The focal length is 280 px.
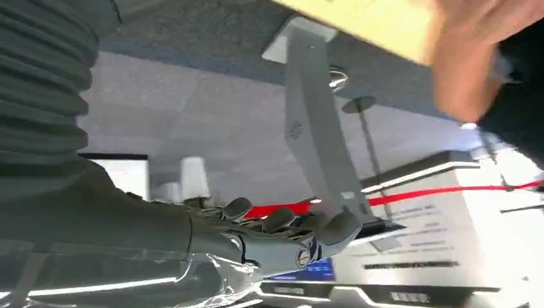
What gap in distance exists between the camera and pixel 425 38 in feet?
1.387

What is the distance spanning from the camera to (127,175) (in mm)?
2344

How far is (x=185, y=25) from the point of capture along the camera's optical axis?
119.7 cm

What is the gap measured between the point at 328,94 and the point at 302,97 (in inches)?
5.86

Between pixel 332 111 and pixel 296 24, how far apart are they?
0.446 m

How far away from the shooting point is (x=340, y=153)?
119.3cm

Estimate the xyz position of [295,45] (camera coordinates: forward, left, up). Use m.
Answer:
(1.317, -0.109, 0.523)

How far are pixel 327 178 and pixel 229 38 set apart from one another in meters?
0.807

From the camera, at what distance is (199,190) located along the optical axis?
2724 mm

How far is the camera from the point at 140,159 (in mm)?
2426

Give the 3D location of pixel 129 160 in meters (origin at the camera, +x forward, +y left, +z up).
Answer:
(2.366, 1.225, -0.037)

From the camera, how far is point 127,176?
2.343m

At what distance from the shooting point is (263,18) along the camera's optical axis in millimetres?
1256

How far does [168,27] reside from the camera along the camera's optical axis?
1186 millimetres

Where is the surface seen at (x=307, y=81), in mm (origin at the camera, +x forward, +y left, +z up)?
(1257, -159, 335)
